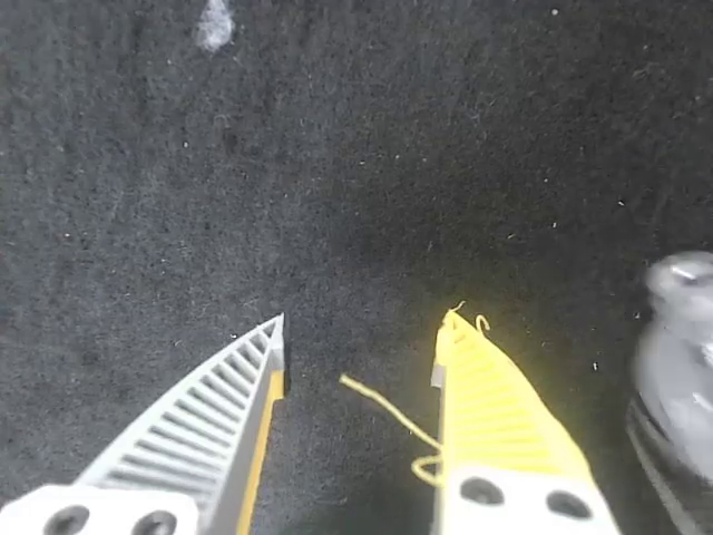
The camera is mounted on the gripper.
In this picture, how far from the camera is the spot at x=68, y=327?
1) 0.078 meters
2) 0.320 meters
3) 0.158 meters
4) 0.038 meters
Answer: 3)
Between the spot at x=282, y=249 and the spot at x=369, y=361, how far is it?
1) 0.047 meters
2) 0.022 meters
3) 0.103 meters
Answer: 1)
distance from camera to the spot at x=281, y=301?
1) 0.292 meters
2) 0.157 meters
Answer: 2)
